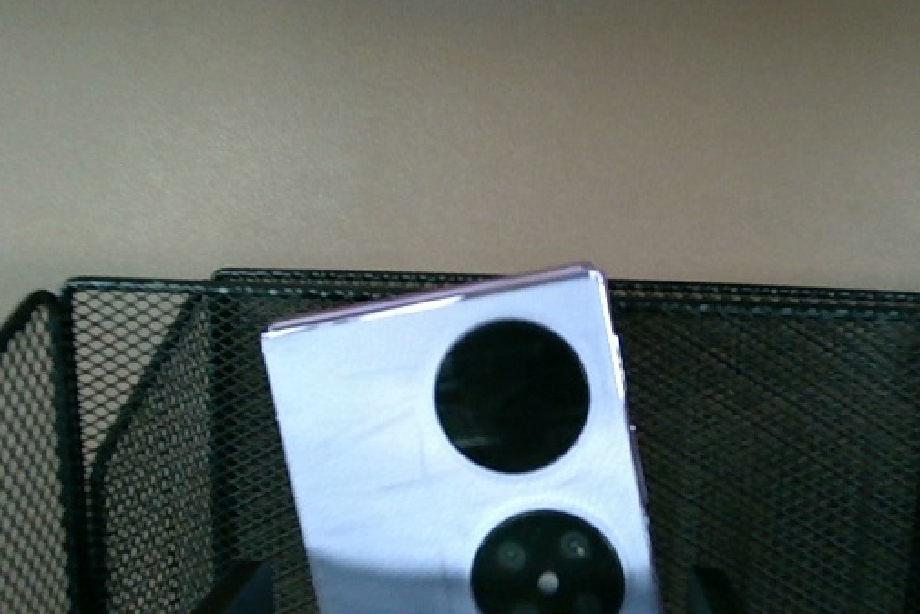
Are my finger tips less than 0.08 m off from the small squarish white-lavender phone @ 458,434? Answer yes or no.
Yes.

